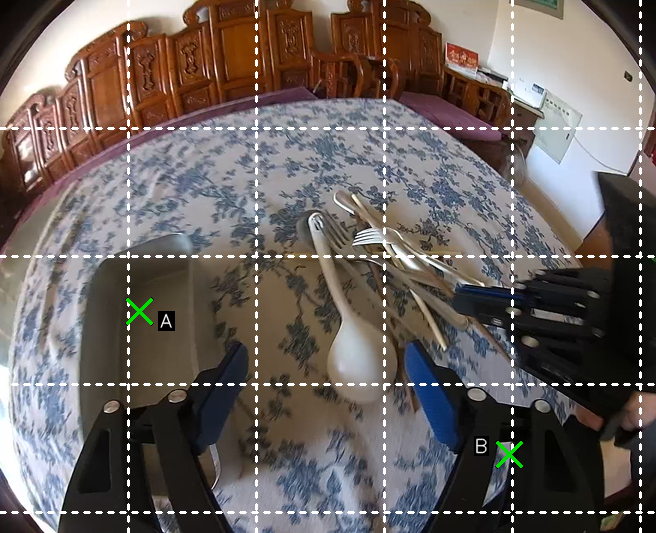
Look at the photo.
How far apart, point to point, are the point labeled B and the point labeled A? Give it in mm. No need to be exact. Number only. 381
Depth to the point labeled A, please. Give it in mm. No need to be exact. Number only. 204
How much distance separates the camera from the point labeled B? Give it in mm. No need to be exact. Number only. 138
